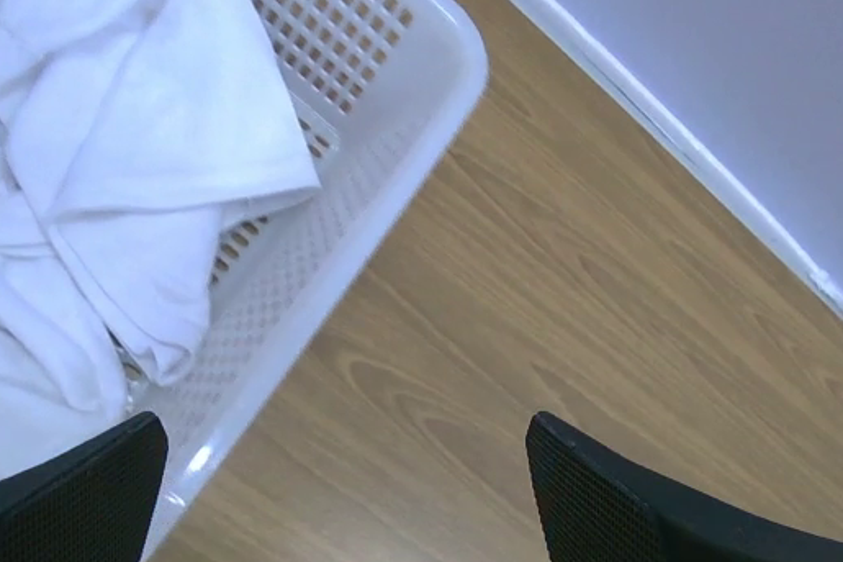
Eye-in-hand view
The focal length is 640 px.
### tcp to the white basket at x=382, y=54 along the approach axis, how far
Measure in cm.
Close to 28.1 centimeters.

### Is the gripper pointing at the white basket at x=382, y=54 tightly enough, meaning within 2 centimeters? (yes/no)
No

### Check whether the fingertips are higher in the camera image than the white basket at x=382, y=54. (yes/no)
No.

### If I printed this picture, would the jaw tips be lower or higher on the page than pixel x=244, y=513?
The jaw tips are higher in the picture.

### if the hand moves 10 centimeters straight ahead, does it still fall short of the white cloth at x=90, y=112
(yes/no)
Yes

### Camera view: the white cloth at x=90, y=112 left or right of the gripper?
Left for the white cloth at x=90, y=112.

